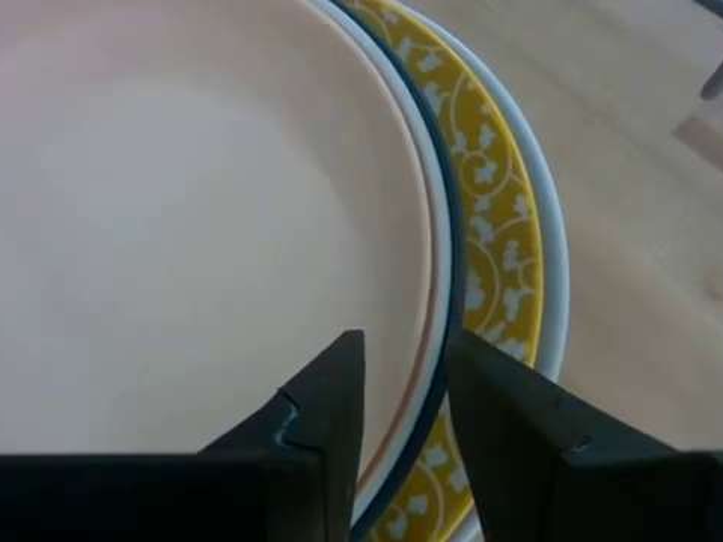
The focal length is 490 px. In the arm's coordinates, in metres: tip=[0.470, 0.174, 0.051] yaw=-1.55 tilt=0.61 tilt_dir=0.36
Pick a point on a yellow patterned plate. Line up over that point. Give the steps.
Yellow patterned plate: at (430, 506)
Where the gripper would land: (426, 351)
Gap right in the image ≈ -0.002 m
Gap up in the image ≈ -0.037 m
Image right, in the arm's axes = (cos(yaw), sin(yaw)) = (cos(-1.55), sin(-1.55)) = (0.021, -1.000)
Image up, in the arm's axes = (-sin(yaw), cos(yaw)) = (1.000, 0.021)
Move = gap right × image right + gap up × image up = -0.002 × (0.021, -1.000) + (-0.037) × (1.000, 0.021) = (-0.037, 0.001) m
Target = tip + move = (0.470, 0.174) + (-0.037, 0.001) = (0.433, 0.175) m
Length of the move = √((-0.037)² + 0.001²) = 0.037 m
Lined up already (within 0.02 m)? 0.037 ≥ 0.02, so no
